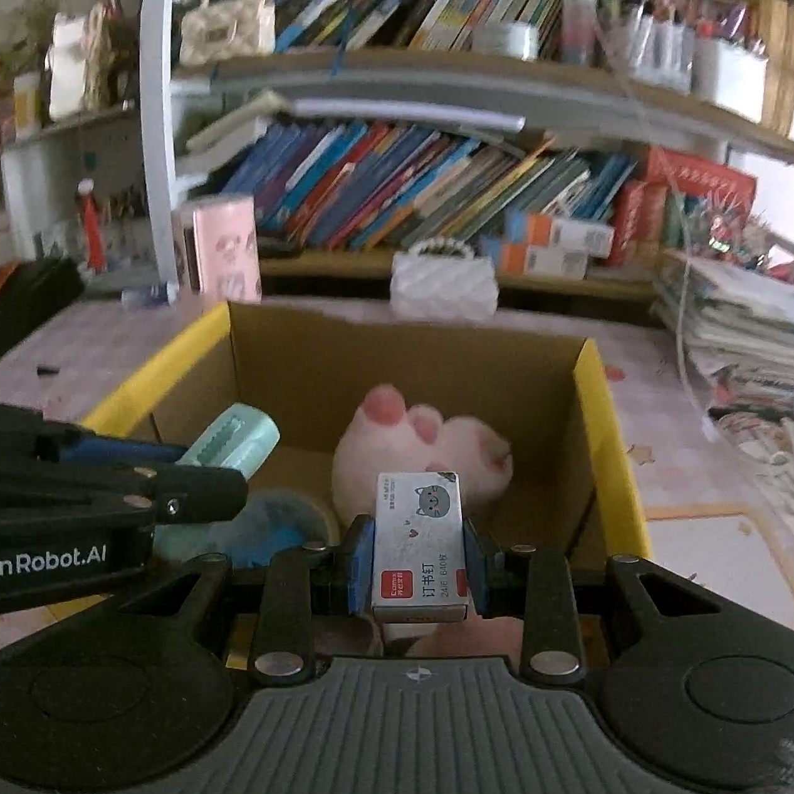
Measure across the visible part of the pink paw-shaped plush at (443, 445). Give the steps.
Real size ≈ 10.3 cm
Edges: (333, 458), (505, 439)
Apparent size = √((505 − 333)² + (458 − 439)²) = 173 px
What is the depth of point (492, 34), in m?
0.422
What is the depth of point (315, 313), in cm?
28.5
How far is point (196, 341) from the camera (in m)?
0.264
